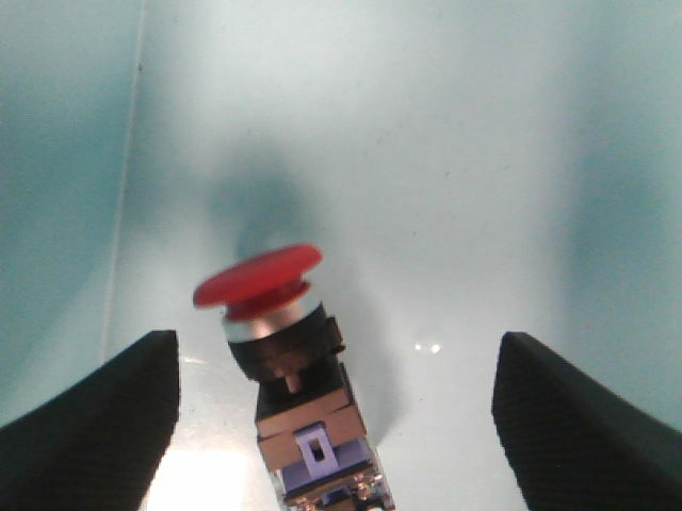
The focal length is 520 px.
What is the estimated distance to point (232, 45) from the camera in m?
0.190

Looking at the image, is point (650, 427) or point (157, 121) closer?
point (650, 427)

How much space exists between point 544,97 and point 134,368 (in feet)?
0.567

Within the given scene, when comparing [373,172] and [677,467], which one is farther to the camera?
[373,172]

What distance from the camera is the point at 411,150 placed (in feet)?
0.643

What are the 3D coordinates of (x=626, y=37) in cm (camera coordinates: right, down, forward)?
(10.9, -7.8, 20.0)

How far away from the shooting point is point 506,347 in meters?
0.111

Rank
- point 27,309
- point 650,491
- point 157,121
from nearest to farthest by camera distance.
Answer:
point 650,491 < point 27,309 < point 157,121

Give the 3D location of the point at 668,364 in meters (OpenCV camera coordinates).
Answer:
(0.127, 0.046, 0.202)

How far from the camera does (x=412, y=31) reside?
0.638 feet

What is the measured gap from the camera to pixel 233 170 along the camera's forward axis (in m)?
0.191

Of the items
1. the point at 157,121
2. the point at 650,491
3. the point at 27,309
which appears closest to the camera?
the point at 650,491

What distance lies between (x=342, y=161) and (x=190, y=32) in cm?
7.1

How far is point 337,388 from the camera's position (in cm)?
15.2

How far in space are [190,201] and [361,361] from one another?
0.086 meters

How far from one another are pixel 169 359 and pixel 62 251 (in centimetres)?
7.2

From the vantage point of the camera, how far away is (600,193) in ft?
0.659

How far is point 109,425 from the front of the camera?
0.084 metres

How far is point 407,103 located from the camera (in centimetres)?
19.5

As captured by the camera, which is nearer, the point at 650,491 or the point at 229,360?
the point at 650,491

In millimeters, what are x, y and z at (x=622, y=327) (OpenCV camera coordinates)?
(109, 32, 203)

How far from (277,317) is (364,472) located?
52mm

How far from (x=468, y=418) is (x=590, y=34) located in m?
0.152
